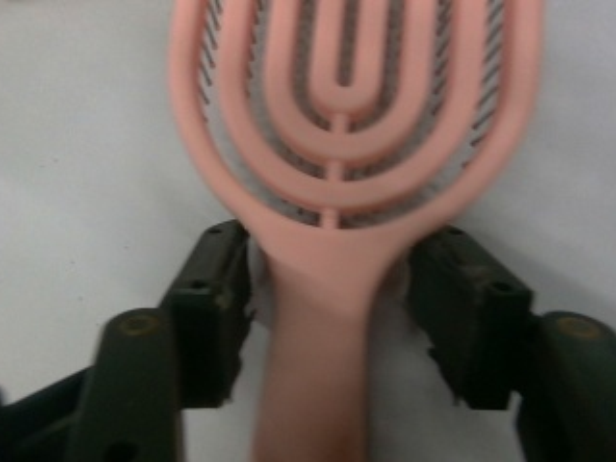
| range to the spot at pixel (164,276) | 111 mm |
| the spot at pixel (341,384) camera depth | 85 mm |
| line length the spot at pixel (389,289) to the spot at pixel (164,276) | 60 mm |
